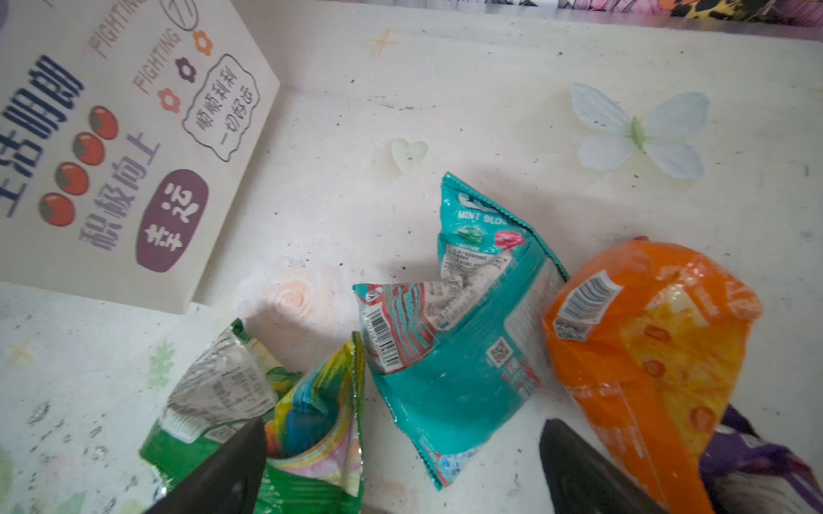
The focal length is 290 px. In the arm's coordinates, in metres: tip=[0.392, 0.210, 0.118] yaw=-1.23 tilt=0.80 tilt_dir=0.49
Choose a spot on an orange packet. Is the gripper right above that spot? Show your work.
Orange packet: at (647, 322)
Where the gripper would land: (419, 412)
Offset right in the image ≈ 0.115 m
Offset up in the image ≈ 0.041 m
Image right, in the arm's axes = (cos(yaw), sin(yaw)) = (cos(-1.23), sin(-1.23)) = (0.334, -0.942)
Image up, in the arm's axes = (-sin(yaw), cos(yaw)) = (0.942, 0.334)
Move = offset right × image right + offset up × image up = 0.115 × (0.334, -0.942) + 0.041 × (0.942, 0.334) = (0.077, -0.095) m
New position = tip + move = (0.392, 0.210) + (0.077, -0.095) = (0.469, 0.115) m
Distance to move = √(0.077² + (-0.095)²) = 0.122 m
Lined up (within 0.02 m)? 0.122 ≥ 0.02, so no
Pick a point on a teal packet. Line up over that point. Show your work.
Teal packet: at (452, 334)
Where the gripper would land: (419, 412)
Offset right in the image ≈ 0.020 m
Offset up in the image ≈ 0.036 m
Image right, in the arm's axes = (cos(yaw), sin(yaw)) = (cos(-1.23), sin(-1.23)) = (0.334, -0.942)
Image up, in the arm's axes = (-sin(yaw), cos(yaw)) = (0.942, 0.334)
Move = offset right × image right + offset up × image up = 0.020 × (0.334, -0.942) + 0.036 × (0.942, 0.334) = (0.041, -0.007) m
New position = tip + move = (0.392, 0.210) + (0.041, -0.007) = (0.433, 0.203) m
Distance to move = √(0.041² + (-0.007)²) = 0.042 m
Lined up to begin with (within 0.02 m)? 0.042 ≥ 0.02, so no
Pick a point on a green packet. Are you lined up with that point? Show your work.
Green packet: at (235, 386)
Where the gripper would land: (419, 412)
Offset right in the image ≈ -0.109 m
Offset up in the image ≈ 0.014 m
Image right, in the arm's axes = (cos(yaw), sin(yaw)) = (cos(-1.23), sin(-1.23)) = (0.334, -0.942)
Image up, in the arm's axes = (-sin(yaw), cos(yaw)) = (0.942, 0.334)
Move = offset right × image right + offset up × image up = -0.109 × (0.334, -0.942) + 0.014 × (0.942, 0.334) = (-0.023, 0.107) m
New position = tip + move = (0.392, 0.210) + (-0.023, 0.107) = (0.369, 0.317) m
Distance to move = √((-0.023)² + 0.107²) = 0.109 m
Lined up (within 0.02 m)? 0.109 ≥ 0.02, so no
